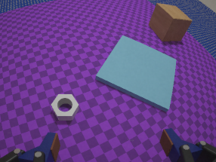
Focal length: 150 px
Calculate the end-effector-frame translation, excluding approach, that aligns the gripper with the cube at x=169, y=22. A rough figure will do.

12 centimetres right, 9 centimetres up

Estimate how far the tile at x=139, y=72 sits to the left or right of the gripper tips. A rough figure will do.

5 centimetres right

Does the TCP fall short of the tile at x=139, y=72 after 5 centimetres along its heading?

yep

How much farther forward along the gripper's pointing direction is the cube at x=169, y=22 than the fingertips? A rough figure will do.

17 centimetres

